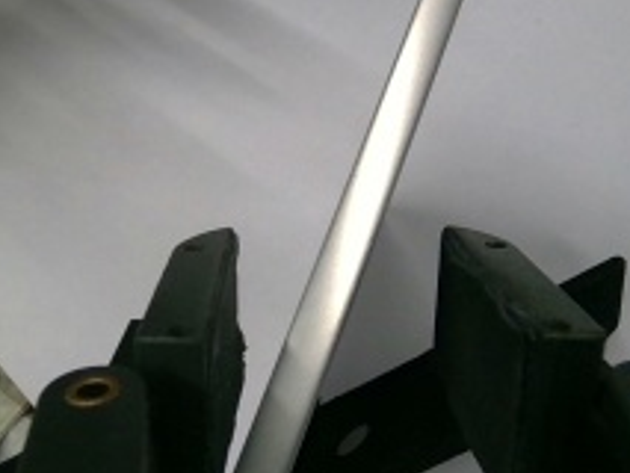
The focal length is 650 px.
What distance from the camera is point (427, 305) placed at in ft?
0.78

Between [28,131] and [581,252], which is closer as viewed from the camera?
[581,252]

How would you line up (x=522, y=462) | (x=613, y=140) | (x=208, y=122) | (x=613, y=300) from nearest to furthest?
(x=522, y=462), (x=613, y=300), (x=613, y=140), (x=208, y=122)

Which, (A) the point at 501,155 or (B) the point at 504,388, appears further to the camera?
(A) the point at 501,155

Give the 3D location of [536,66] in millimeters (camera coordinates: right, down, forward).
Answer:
(90, -70, 267)

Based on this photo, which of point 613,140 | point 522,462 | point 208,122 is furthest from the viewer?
point 208,122

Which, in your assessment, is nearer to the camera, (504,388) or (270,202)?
(504,388)

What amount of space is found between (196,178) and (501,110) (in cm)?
13.0

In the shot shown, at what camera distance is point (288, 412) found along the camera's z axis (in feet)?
0.25

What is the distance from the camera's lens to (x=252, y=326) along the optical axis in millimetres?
248

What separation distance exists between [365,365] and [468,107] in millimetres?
113

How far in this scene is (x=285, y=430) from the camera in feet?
0.25

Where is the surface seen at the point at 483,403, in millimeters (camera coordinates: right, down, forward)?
(22, 22, 85)

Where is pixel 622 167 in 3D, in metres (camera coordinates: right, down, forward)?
(0.114, -0.026, 0.244)

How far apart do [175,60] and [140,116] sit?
33 millimetres

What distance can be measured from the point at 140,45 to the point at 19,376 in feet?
0.54

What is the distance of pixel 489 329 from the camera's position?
0.08 meters

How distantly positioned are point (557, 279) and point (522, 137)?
59 millimetres

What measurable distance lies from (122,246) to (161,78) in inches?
3.37

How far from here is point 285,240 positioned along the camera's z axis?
259 millimetres

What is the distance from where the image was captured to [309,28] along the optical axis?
0.30 metres

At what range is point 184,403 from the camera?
7.2 cm

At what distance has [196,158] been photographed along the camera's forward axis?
281 millimetres
